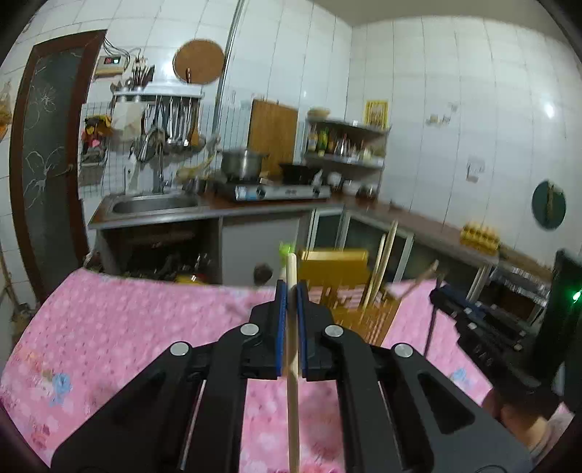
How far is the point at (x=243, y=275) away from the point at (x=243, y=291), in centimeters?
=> roughly 85.2 cm
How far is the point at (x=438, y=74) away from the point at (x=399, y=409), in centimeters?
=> roughly 216.9 cm
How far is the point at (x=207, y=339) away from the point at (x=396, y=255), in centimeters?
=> roughly 124.5 cm
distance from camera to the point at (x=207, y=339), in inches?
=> The camera is 12.3 in from the point at (x=207, y=339).
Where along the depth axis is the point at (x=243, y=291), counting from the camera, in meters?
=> 0.451 m.
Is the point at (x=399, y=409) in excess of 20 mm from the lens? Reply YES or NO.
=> YES
